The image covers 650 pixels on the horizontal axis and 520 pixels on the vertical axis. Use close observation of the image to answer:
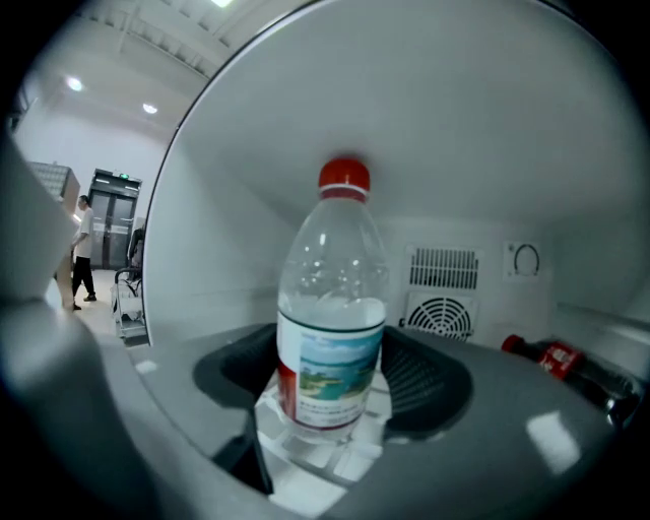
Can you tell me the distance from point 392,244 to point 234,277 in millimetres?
182

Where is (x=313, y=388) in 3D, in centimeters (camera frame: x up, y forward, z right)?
(-6.4, 6.0, -0.7)

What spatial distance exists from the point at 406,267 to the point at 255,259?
17.3 cm

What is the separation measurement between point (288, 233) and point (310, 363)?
0.437ft

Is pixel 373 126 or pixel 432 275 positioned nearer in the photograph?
pixel 373 126

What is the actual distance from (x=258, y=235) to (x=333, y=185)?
0.263ft

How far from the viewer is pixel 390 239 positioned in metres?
0.19

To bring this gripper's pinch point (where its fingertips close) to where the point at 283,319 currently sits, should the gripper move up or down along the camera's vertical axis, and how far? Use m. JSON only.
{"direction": "up", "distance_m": 0.023}

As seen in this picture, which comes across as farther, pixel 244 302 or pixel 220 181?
pixel 244 302

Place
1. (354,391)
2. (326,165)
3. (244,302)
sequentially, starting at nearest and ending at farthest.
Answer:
(354,391) → (326,165) → (244,302)

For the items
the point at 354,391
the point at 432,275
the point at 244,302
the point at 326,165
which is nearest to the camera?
the point at 354,391

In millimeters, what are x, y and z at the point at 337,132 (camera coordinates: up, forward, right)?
(66, 69, 5)

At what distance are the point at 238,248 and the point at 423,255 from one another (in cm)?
20.0

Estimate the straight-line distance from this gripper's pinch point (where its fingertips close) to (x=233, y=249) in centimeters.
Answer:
8.8

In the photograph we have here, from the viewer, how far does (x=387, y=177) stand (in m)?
0.10

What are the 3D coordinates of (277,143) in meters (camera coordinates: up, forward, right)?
(0.068, 0.078, -0.030)

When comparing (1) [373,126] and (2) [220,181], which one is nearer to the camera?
(1) [373,126]

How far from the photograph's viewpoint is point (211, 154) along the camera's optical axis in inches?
3.03

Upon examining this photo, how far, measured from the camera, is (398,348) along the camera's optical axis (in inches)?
2.51

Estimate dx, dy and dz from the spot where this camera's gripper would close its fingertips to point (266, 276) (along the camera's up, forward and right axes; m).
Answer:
(0.032, 0.036, -0.052)

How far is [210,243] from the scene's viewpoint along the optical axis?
0.09m

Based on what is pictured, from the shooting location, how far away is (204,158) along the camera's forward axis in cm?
7.5

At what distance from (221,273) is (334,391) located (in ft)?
0.35

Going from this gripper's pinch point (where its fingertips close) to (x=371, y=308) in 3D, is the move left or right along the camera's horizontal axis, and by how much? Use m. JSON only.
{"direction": "right", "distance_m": 0.026}

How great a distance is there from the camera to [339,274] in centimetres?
6.3

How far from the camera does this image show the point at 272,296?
150 millimetres

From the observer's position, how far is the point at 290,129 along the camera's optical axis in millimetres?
68
